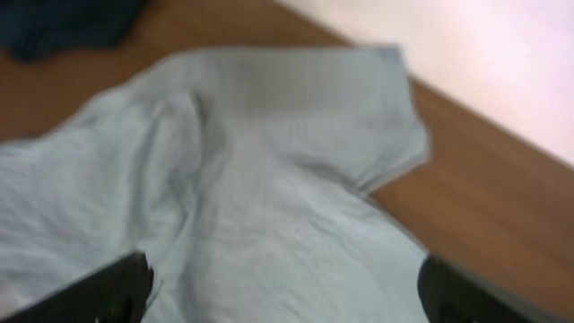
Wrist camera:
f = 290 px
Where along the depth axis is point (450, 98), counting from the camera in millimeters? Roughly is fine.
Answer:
I'd say 360 millimetres.
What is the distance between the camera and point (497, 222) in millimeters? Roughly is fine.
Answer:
Maybe 309 millimetres.
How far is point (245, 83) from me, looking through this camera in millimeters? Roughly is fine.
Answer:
Around 352 millimetres.
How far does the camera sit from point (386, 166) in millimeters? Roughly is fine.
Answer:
Roughly 325 millimetres.
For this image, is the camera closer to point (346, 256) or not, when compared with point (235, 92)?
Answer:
yes
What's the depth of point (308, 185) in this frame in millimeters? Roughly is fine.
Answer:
Approximately 313 millimetres.
